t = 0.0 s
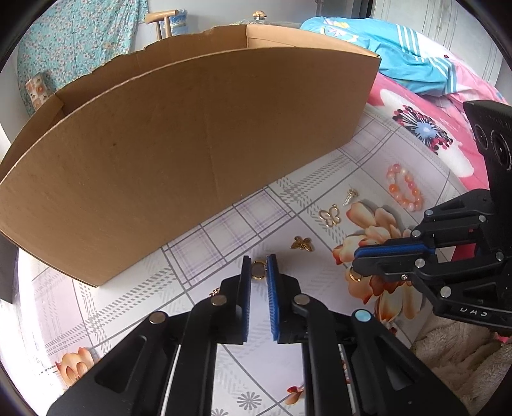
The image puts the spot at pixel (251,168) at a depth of 13 cm.
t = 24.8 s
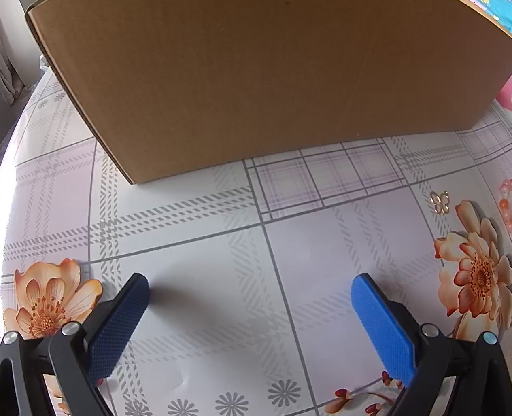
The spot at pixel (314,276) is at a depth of 12 cm.
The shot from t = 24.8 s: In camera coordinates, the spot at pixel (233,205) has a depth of 13 cm.
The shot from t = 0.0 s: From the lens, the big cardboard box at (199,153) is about 9 cm away.
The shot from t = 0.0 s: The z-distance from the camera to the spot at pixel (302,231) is 14 cm.
